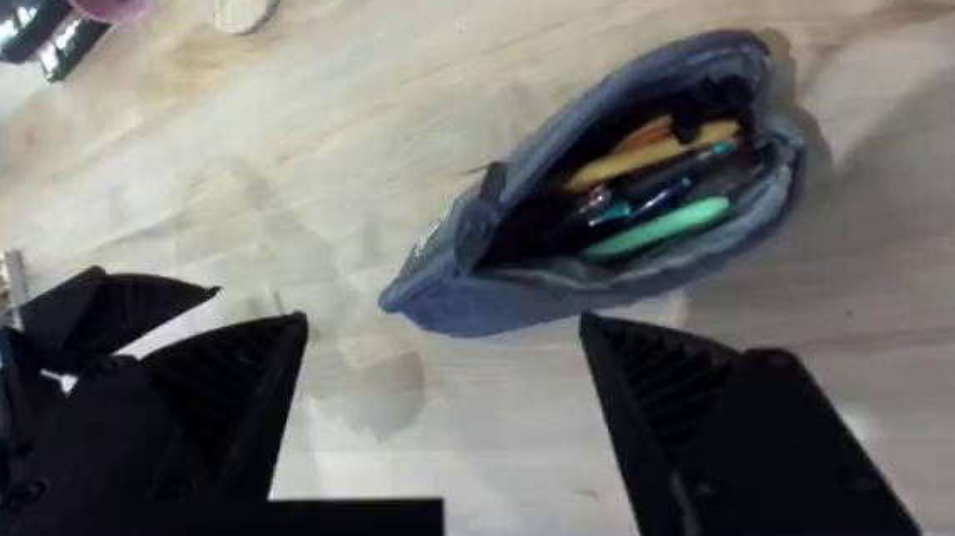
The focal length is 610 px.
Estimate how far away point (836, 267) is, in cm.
28.9
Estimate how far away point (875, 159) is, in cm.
27.4
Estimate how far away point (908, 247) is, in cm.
27.3
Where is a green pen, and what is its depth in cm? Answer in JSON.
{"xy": [671, 228], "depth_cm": 28.0}
